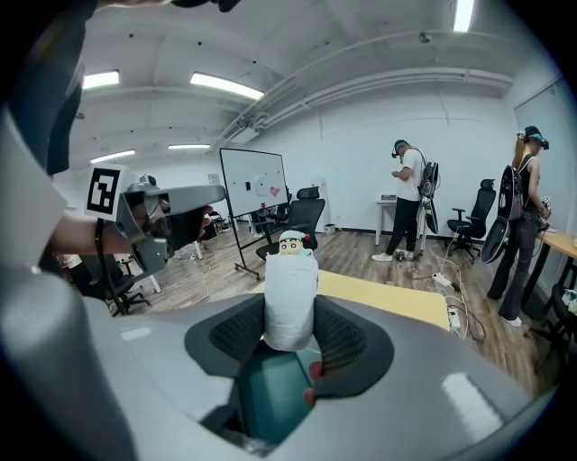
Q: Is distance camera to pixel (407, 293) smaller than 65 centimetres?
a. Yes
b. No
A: a
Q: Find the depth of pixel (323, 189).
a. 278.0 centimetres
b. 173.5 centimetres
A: a
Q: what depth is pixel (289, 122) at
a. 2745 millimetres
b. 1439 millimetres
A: a
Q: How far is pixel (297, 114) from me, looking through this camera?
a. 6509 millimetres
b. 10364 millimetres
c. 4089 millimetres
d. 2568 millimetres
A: d
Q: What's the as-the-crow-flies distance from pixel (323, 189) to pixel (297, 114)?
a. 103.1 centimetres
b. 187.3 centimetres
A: b
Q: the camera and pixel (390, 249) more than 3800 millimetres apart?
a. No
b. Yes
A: a
